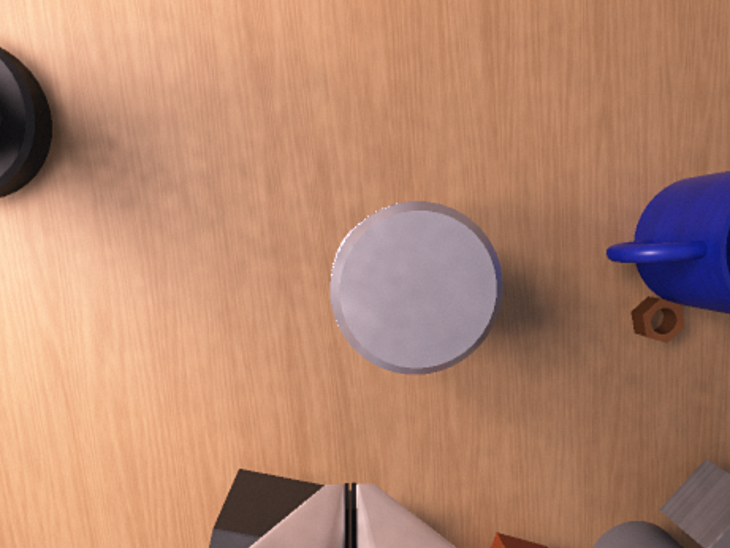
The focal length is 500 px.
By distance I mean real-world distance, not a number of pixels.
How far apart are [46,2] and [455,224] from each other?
26.9cm

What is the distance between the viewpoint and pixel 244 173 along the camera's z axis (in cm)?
31.1

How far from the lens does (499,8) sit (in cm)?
31.2

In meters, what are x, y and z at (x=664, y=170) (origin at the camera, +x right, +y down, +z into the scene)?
(0.190, -0.065, 0.324)

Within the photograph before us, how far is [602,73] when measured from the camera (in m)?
0.32

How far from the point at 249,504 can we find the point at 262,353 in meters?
0.09

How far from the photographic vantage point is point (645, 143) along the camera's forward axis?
0.32 m

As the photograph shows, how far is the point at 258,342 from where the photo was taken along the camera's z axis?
31.8 cm

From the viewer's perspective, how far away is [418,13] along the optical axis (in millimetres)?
310

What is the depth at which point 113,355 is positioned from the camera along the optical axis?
1.031 ft

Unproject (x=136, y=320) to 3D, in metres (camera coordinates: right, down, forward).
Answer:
(-0.142, 0.030, 0.314)

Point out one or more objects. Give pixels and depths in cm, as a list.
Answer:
- can (415,287): 21.0 cm
- nut (669,320): 32.4 cm

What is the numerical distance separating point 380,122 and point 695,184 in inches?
7.36

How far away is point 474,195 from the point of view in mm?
319
